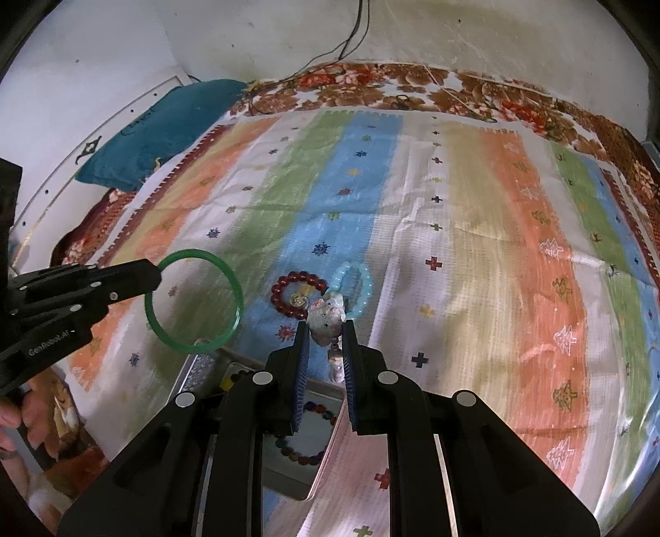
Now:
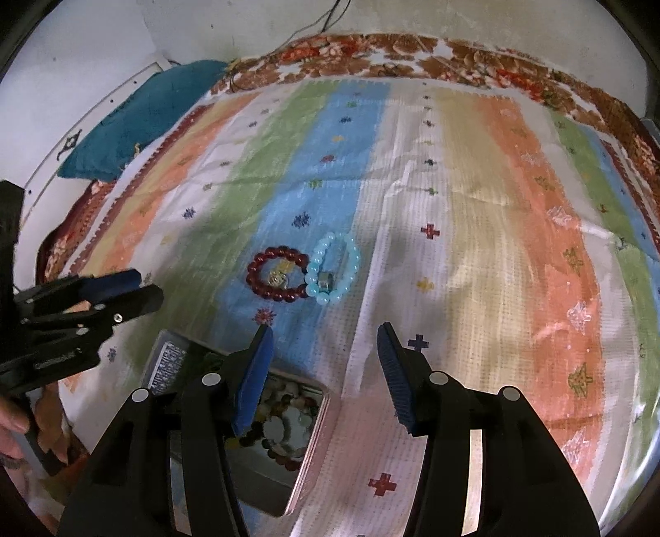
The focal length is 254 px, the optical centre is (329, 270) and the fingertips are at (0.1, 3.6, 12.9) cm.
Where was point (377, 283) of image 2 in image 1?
[386, 308]
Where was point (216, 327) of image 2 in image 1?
[241, 341]
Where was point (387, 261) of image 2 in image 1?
[395, 289]
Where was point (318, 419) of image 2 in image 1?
[337, 421]
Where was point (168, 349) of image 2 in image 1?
[199, 357]
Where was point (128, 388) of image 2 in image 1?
[150, 391]
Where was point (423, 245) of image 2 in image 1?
[427, 275]
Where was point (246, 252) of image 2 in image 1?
[270, 274]
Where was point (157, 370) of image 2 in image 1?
[188, 375]
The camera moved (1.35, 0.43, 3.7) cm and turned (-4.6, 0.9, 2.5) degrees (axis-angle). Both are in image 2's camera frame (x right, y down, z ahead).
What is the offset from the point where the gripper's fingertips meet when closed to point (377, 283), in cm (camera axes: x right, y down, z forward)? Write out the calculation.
Match in image 1: (386, 308)
Lens distortion: small
Without the rotation = (386, 308) rotated by (4.6, -0.9, -2.5) degrees = (383, 285)
Disparity in x = 383 − 377 = 6 px, too small to triangulate
Depth by eye ≈ 22.6 cm
Right of the camera = (x − centre x) × depth / focal length = (377 − 329) × 22.6 / 254 = 4.3 cm
Down from the camera = (y − centre y) × depth / focal length = (283 − 270) × 22.6 / 254 = 1.2 cm
Offset = (right, down, depth) − fingertips = (4.3, 1.2, 22.6) − (0.1, 3.6, 12.9) = (4.2, -2.4, 9.7) cm
Between the fingers? no
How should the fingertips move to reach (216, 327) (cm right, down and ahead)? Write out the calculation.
Match in image 1: (241, 341)
Lens distortion: too large to triangulate
Depth by eye ≈ 23.4 cm
Right of the camera ≈ -11.4 cm
Down from the camera ≈ 5.8 cm
Offset = (right, down, depth) − fingertips = (-11.4, 5.8, 23.4) − (0.1, 3.6, 12.9) = (-11.5, 2.2, 10.5) cm
Between the fingers? no
